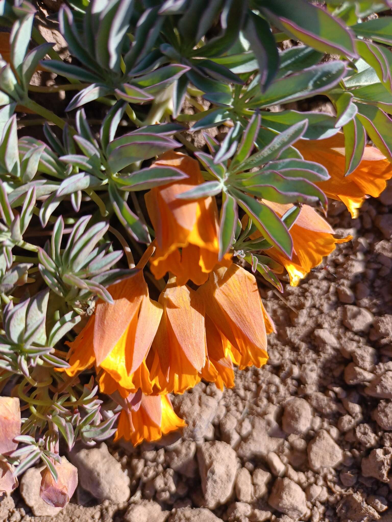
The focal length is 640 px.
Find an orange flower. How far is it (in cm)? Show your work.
Position in the image: (183, 226)
Opposite edges: (174, 152), (196, 283)
Apparent span = √((196 − 174)² + (283 − 152)²) = 133 px
True span ≈ 4.0 cm
Distance from the camera = focal length × true span / apparent span = 640 × 4.0 / 133 = 19.2 cm
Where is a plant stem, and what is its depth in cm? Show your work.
Position in the image: (57, 88)
Opposite edges: (28, 89), (88, 86)
Apparent span = √((88 − 28)² + (89 − 86)²) = 60 px
True span ≈ 2.1 cm
Distance from the camera = focal length × true span / apparent span = 640 × 2.1 / 60 = 22.4 cm
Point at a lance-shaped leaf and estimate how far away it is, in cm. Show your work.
Position in the image: (300, 84)
Opposite edges: (246, 105), (345, 68)
Apparent span = √((345 − 246)² + (105 − 68)²) = 106 px
True span ≈ 3.1 cm
Distance from the camera = focal length × true span / apparent span = 640 × 3.1 / 106 = 18.7 cm
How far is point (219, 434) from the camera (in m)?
0.29
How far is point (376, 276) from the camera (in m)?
0.29
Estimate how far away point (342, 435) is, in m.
0.28
